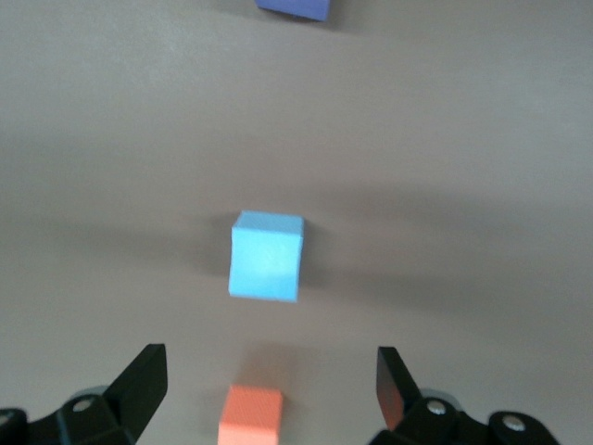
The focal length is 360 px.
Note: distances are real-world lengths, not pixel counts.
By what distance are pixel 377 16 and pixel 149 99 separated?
215 millimetres

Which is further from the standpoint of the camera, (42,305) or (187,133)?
(42,305)

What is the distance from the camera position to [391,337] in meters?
0.39

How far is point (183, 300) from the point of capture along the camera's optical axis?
0.39m

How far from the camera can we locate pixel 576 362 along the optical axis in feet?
1.31

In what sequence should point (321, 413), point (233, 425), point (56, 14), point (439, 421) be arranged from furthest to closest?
point (321, 413)
point (233, 425)
point (56, 14)
point (439, 421)

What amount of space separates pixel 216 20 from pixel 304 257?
232 mm

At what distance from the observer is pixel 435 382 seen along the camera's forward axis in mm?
410

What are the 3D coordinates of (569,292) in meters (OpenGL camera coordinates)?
(0.286, -0.072, -0.375)

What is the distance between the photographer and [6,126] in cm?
33.5

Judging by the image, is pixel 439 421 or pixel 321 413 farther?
pixel 321 413

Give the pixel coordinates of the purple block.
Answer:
(296, 8)

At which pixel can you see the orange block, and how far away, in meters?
[251,418], 0.377 meters

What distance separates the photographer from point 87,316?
392 mm

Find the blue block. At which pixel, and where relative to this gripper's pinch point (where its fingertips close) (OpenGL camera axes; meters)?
(267,257), offset (-0.016, 0.032, -0.140)

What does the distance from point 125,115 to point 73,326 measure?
242 millimetres

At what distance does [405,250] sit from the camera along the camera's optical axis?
14.37 inches

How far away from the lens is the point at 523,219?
353 millimetres

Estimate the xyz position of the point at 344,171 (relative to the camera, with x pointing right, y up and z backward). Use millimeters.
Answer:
(43, 50, -343)

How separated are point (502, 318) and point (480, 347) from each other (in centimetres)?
4.1
